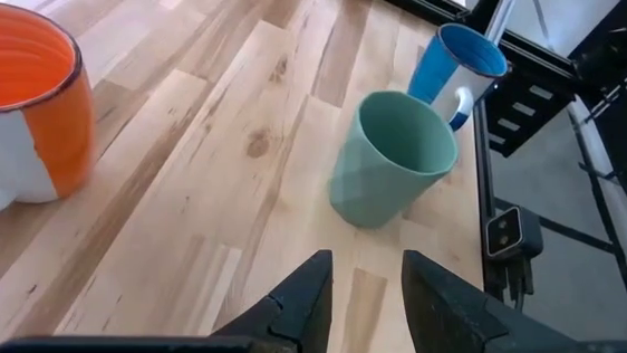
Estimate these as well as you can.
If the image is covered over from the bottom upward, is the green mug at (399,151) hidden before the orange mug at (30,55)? Yes
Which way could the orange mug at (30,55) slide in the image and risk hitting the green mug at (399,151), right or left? Right
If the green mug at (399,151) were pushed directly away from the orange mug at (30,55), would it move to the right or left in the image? Right
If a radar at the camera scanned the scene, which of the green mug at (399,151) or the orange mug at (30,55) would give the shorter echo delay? The orange mug
